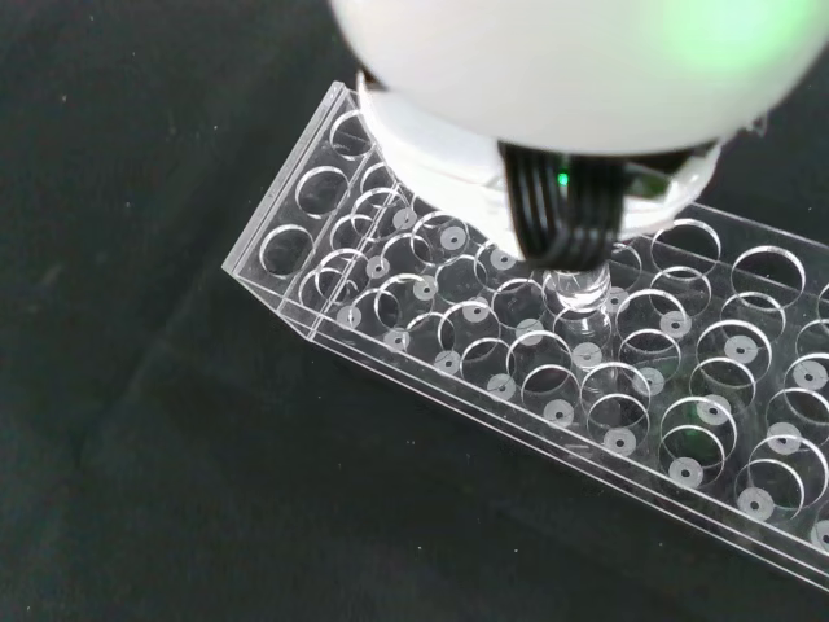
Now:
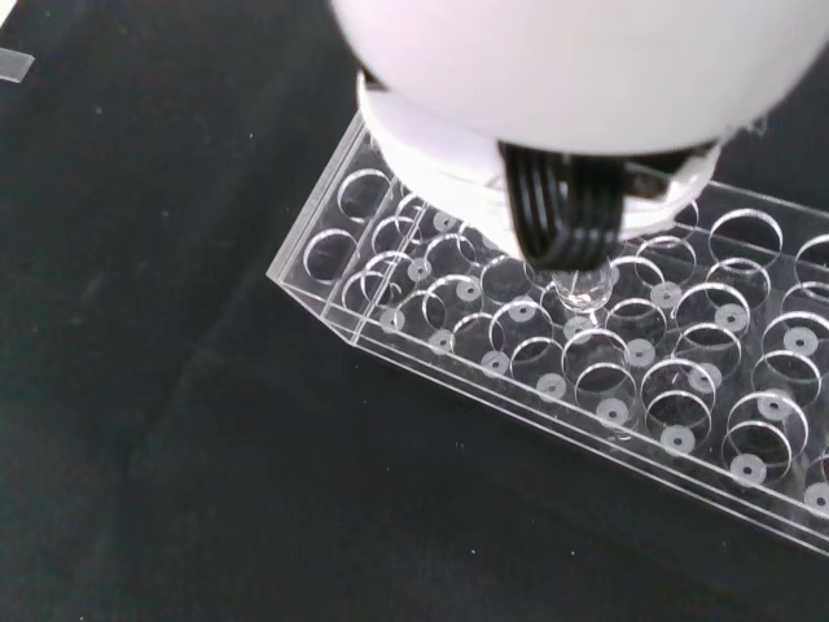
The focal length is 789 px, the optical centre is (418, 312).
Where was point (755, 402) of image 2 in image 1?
[694, 405]
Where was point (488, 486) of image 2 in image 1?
[437, 484]
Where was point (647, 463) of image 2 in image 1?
[589, 464]
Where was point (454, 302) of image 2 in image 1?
[411, 301]
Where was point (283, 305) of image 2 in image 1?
[241, 299]
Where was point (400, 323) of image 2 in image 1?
[356, 320]
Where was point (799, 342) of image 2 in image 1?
[740, 350]
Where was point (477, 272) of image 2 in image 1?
[431, 272]
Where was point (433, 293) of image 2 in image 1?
[386, 291]
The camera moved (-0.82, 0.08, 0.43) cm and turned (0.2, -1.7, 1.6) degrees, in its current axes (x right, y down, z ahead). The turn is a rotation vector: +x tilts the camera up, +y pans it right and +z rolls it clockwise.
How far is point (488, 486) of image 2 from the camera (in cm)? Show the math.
Same point in image 1: (437, 484)
Lens distortion: small
Without the rotation = (437, 484) rotated by (-0.2, 1.7, -1.6) degrees = (465, 486)
Shift in x = 465 - 488 = -23 px
Pixels from centre = 465 - 418 = 47 px
Depth = (focal length * move right - pixels from centre * move ahead) / shift = (789 * (-0.82) - 47 * 0.43) / (-23) = (-646.98 - 20.21) / (-23) = -667.19 / (-23) = 29.0 cm
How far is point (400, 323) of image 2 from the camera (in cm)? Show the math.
Same point in image 1: (356, 320)
Lens distortion: small
Without the rotation = (356, 320) rotated by (-0.2, 1.7, -1.6) degrees = (380, 324)
Shift in x = 380 - 400 = -20 px
Pixels from centre = 380 - 418 = -38 px
Depth = (focal length * move right - pixels from centre * move ahead) / shift = (789 * (-0.82) - (-38) * 0.43) / (-20) = (-646.98 - (-16.34)) / (-20) = -630.64 / (-20) = 31.5 cm
